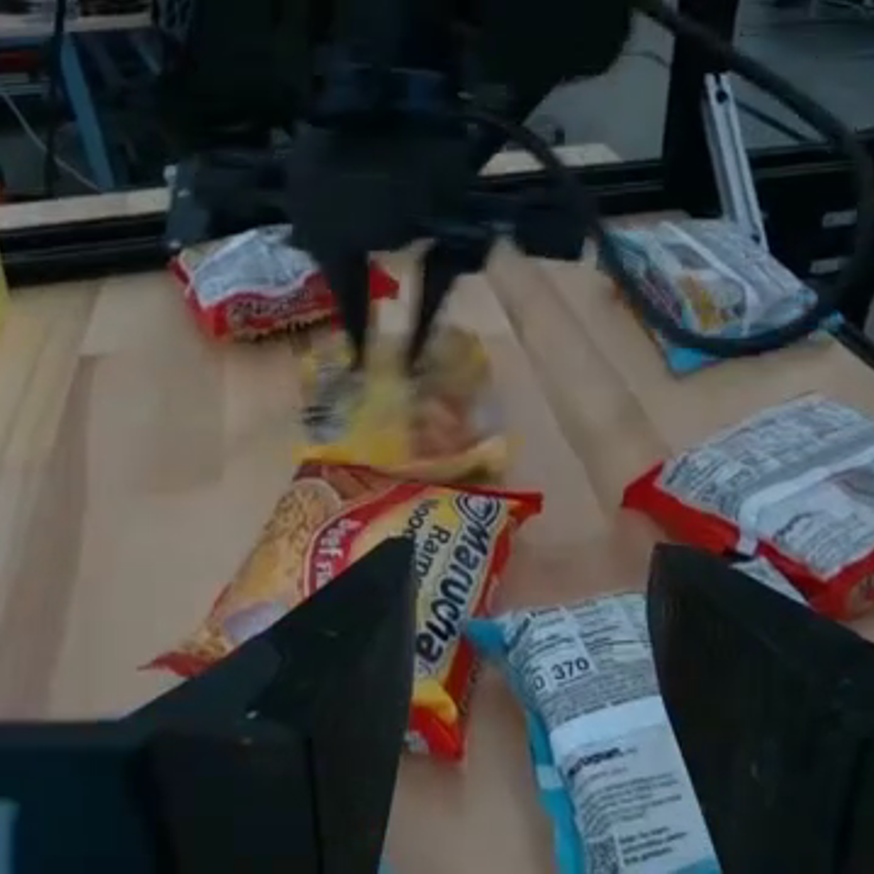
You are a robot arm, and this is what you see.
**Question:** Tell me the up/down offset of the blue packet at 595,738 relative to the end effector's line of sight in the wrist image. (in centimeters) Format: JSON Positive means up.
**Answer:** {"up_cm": -11.6}

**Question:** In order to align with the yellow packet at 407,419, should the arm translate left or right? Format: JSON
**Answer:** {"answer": "left"}

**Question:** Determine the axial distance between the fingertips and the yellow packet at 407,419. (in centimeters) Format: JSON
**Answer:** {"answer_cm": 26.9}

